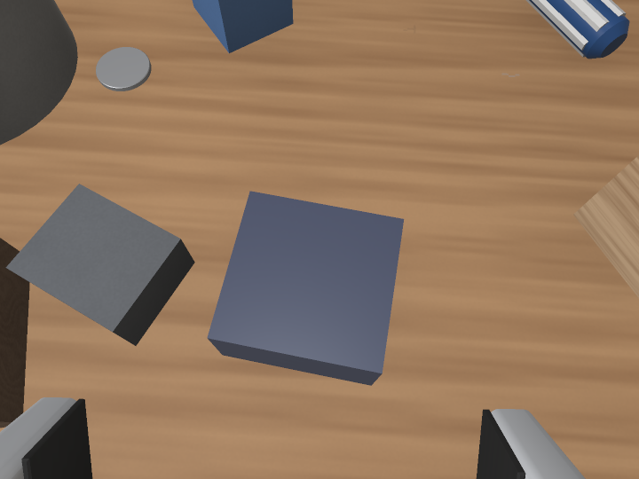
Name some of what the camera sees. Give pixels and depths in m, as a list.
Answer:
- block (105, 263): 0.121 m
- coin (123, 68): 0.165 m

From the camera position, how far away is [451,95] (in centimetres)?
16.6

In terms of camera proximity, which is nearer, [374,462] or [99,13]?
[374,462]

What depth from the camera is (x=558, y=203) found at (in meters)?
0.15

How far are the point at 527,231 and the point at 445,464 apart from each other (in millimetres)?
70

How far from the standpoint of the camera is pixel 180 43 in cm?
17.3

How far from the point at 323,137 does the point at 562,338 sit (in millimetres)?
92

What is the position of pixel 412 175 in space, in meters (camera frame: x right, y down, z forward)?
(0.029, -0.020, 0.153)

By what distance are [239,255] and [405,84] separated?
89 millimetres

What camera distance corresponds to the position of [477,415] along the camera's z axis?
0.12 meters

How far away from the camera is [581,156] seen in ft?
0.51

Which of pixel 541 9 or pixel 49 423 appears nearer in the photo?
pixel 49 423

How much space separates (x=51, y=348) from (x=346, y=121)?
0.358 feet

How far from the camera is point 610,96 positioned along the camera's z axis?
0.17 m

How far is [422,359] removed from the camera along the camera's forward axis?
13.0cm

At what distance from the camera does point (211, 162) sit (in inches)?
6.03

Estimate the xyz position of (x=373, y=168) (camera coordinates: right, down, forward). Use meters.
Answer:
(0.017, -0.022, 0.153)

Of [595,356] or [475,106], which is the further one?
[475,106]
